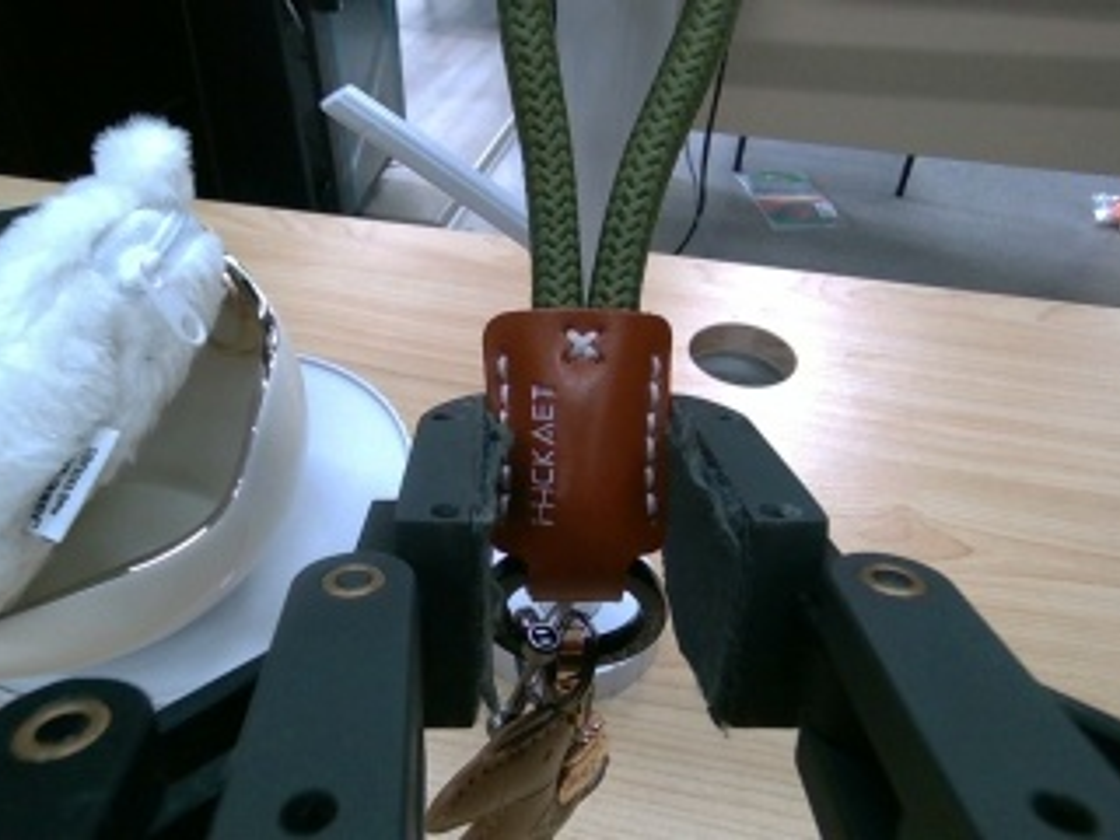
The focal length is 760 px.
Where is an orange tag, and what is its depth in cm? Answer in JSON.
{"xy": [575, 358], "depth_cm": 9.1}
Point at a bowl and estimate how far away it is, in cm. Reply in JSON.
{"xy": [155, 554], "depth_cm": 18.1}
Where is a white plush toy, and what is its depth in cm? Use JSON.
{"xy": [82, 320], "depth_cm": 15.4}
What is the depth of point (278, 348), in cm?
21.0
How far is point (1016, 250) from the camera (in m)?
1.685
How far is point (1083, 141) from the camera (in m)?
1.263
